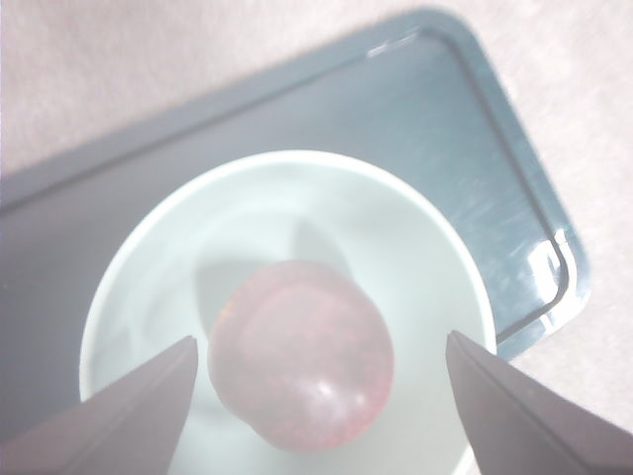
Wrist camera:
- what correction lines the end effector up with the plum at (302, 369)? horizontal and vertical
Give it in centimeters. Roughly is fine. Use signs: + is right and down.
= [-1, 1]
